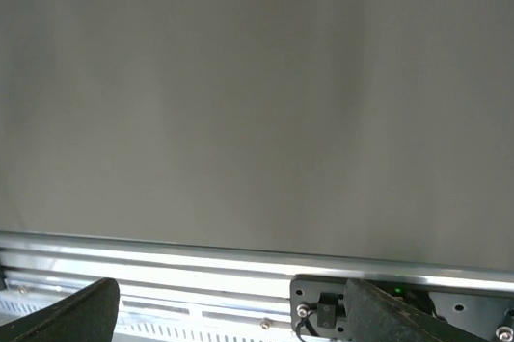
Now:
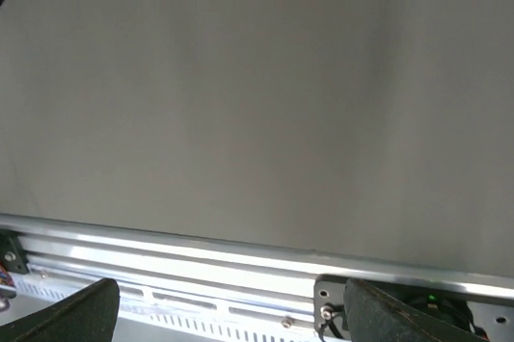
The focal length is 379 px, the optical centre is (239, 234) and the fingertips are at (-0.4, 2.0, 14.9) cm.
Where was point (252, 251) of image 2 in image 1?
[231, 256]
